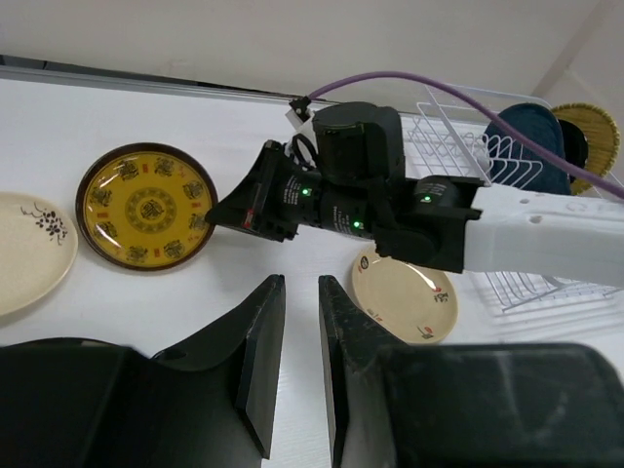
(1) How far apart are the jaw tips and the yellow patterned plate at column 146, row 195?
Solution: 0.335 m
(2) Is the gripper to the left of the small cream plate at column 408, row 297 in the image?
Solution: Yes
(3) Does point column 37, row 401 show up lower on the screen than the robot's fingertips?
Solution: Yes
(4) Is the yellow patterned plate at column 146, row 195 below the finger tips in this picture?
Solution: No
